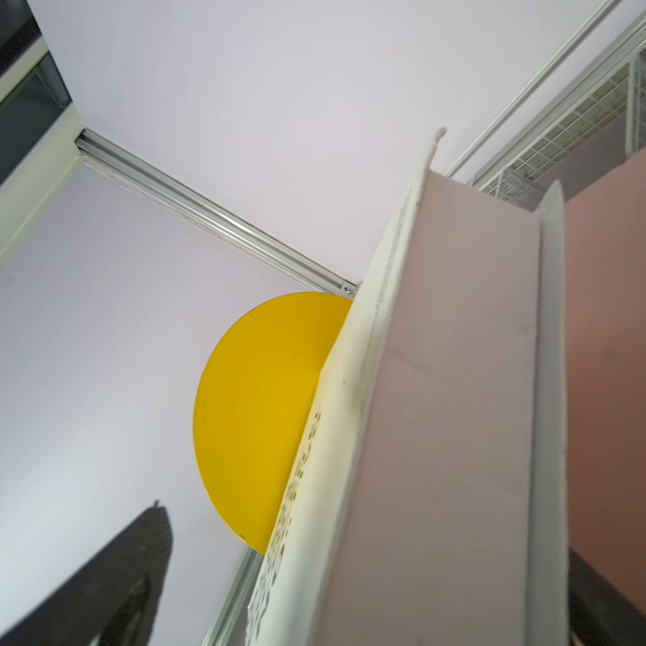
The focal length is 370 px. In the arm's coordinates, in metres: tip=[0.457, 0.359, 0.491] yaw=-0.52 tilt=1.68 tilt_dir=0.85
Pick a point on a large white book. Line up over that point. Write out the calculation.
Large white book: pixel (428, 426)
Where the gripper would land: (543, 635)
Offset right in the picture ≈ 0.041 m (as if seen from straight overhead; perspective puts the point's pixel left of the landing spot)
Offset up in the picture ≈ -0.016 m (as if seen from straight overhead; perspective puts the point's pixel above the landing spot)
Picture right, in the arm's axes = (cos(yaw), sin(yaw)) = (cos(-0.52), sin(-0.52)) = (0.868, -0.497)
Picture up, in the arm's axes = (-sin(yaw), cos(yaw)) = (0.497, 0.868)
Move = offset right × picture right + offset up × picture up = 0.041 × (0.868, -0.497) + (-0.016) × (0.497, 0.868) = (0.028, -0.034) m
Goal = tip + move = (0.457, 0.359) + (0.028, -0.034) = (0.485, 0.325) m
Length of the move = √(0.028² + (-0.034)²) = 0.044 m
Lined up to begin with (within 0.02 m)? 0.044 ≥ 0.02, so no
